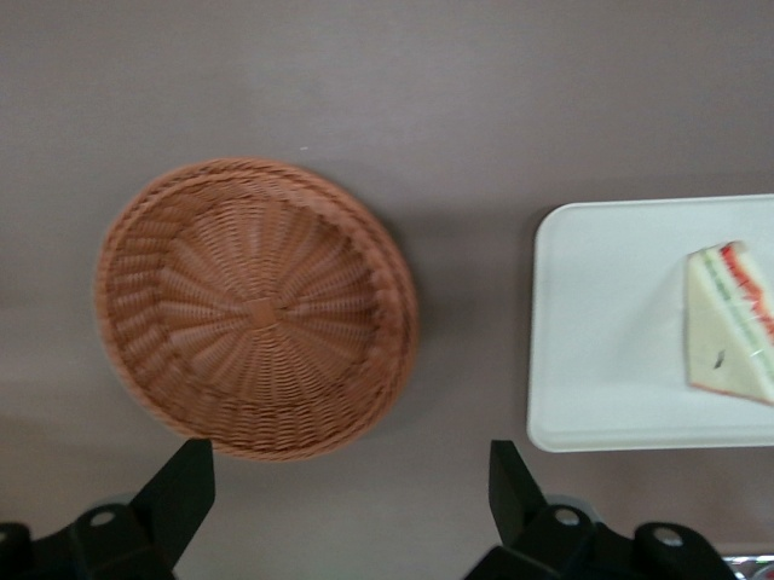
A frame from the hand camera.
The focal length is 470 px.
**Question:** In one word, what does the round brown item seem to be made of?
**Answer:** Wicker

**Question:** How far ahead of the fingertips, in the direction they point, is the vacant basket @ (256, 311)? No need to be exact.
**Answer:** 30 centimetres

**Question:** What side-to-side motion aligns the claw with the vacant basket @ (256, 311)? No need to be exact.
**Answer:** 12 centimetres left

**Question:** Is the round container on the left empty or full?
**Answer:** Empty

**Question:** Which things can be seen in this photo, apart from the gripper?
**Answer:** A round woven basket and a white tray with a sandwich wedge on it are on a grey surface, with part of a shiny object at the bottom right corner.

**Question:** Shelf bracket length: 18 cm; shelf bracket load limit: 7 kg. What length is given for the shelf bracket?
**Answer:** The shelf bracket's length is given as 18 cm.

